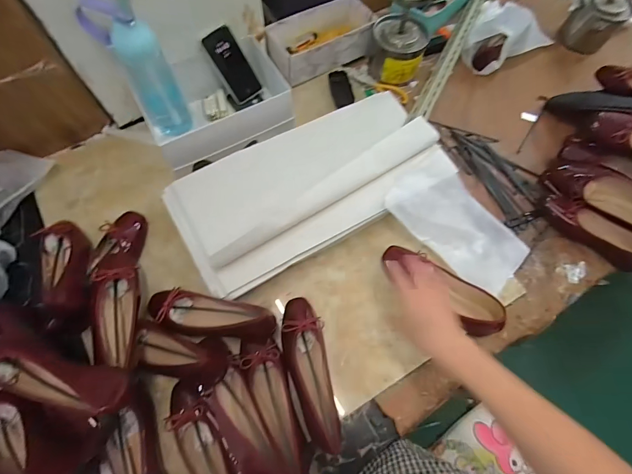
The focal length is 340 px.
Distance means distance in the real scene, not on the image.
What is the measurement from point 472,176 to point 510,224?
0.141 m

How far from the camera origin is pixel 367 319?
0.660 meters

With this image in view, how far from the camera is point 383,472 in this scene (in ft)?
1.794

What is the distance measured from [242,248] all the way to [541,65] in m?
1.004

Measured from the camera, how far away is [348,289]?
683 mm

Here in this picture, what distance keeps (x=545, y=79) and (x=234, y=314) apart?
1.068 metres

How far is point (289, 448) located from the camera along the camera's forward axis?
537mm

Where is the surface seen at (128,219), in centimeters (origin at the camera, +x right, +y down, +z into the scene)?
(-38.0, -3.5, 69.0)

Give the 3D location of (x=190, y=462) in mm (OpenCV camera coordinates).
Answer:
(-200, 360, 542)

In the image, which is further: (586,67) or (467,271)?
(586,67)

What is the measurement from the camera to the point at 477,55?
2.941 feet

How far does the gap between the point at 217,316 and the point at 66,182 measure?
452mm

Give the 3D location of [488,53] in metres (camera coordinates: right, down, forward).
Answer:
(0.459, -0.488, 0.891)

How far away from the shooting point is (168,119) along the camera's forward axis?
776 mm

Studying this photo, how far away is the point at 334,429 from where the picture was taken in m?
0.553

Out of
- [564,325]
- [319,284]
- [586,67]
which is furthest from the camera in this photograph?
[564,325]

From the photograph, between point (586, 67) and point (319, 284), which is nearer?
point (319, 284)

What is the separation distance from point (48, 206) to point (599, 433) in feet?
6.773

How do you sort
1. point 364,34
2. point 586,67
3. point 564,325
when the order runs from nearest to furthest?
point 364,34, point 586,67, point 564,325

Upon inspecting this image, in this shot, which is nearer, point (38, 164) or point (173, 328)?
point (173, 328)

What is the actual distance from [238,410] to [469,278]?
0.500 meters

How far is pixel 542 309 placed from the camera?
2.262 ft

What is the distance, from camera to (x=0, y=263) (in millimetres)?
659
